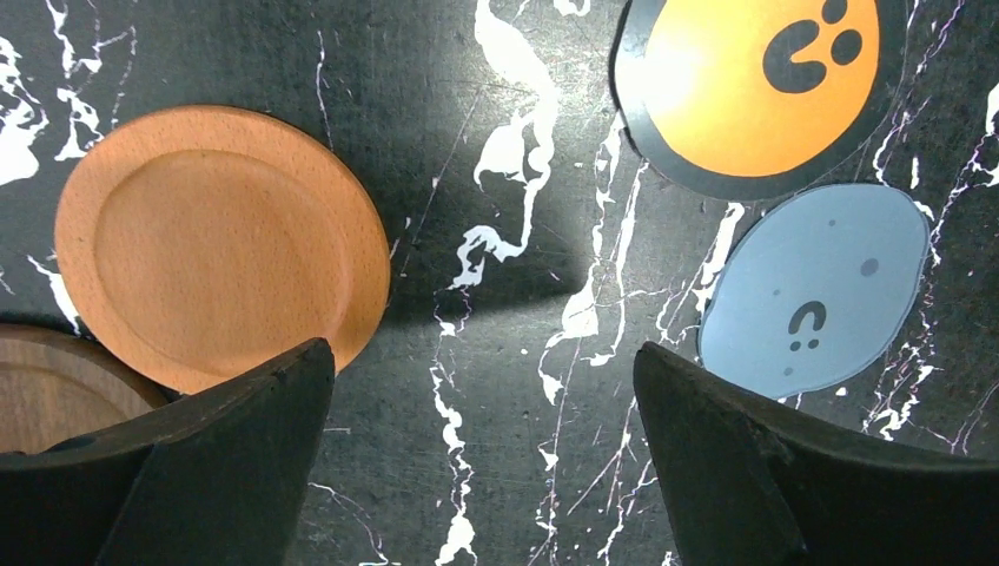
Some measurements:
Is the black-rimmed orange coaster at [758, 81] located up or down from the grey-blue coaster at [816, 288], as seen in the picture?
Up

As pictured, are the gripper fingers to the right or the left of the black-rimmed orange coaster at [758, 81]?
Left

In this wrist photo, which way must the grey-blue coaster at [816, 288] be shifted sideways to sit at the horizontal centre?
Left

